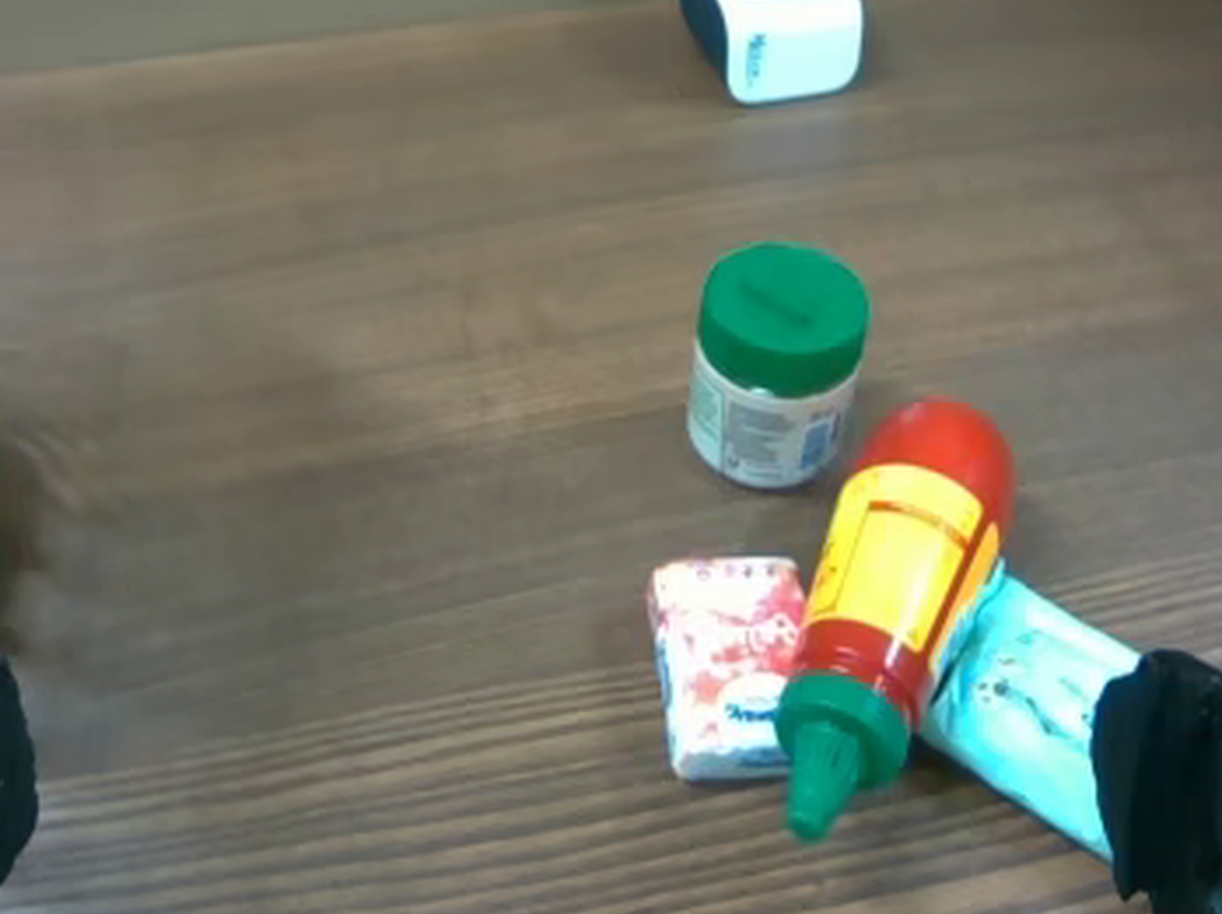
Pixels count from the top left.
1. Let's figure out how wide the green-lidded jar seen at <782, 320> is. (Unit: inches) Digits only.
2.5
2. Work out how long the green-lidded jar seen at <782, 320> is. (Unit: inches) Digits only.
3.9
3. The small pink box seen at <723, 600> is how far from the green-lidded jar seen at <782, 320>? (Unit: inches) Digits only.
4.3
